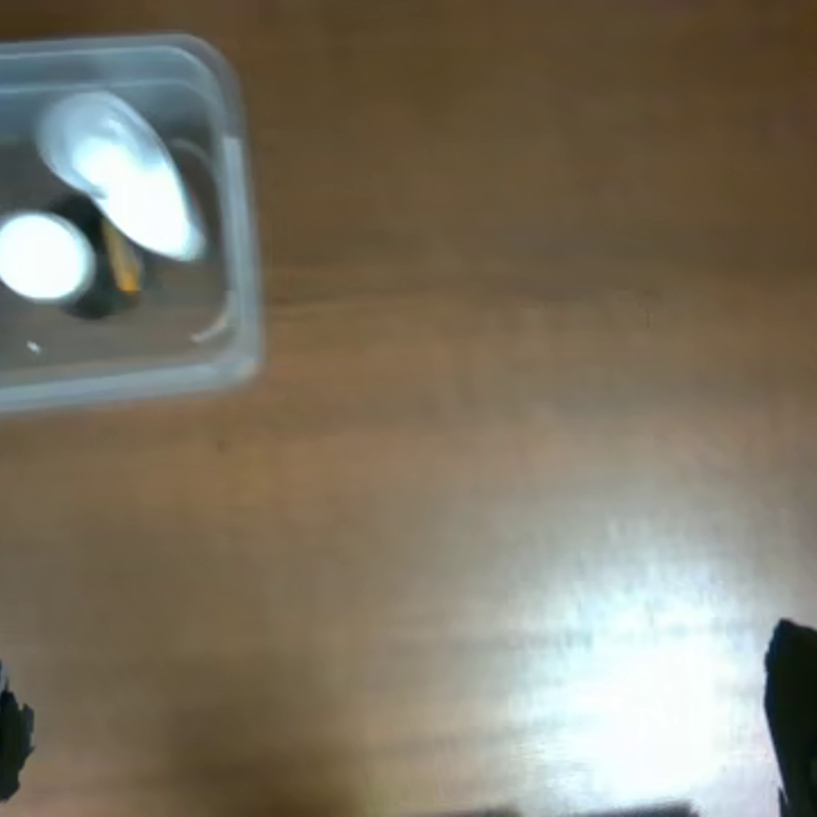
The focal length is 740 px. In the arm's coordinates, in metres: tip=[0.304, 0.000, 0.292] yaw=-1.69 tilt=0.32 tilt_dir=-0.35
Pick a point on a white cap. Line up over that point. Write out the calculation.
White cap: at (41, 257)
Spot straight below the gripper: (317, 402)
Error right in the picture: about -0.102 m
Error up in the picture: about 0.066 m
Picture right, in the arm's axes = (cos(yaw), sin(yaw)) = (cos(-1.69), sin(-1.69)) = (-0.119, -0.993)
Picture up, in the arm's axes = (-sin(yaw), cos(yaw)) = (0.993, -0.119)
Move = error right * picture right + error up * picture up = -0.102 * (-0.119, -0.993) + 0.066 * (0.993, -0.119) = (0.078, 0.093) m
Target = tip + move = (0.304, 0.000) + (0.078, 0.093) = (0.382, 0.093) m
Length of the move = sqrt(0.078^2 + 0.093^2) = 0.121 m
Lined up before the move (within 0.02 m)? 0.121 >= 0.02, so no
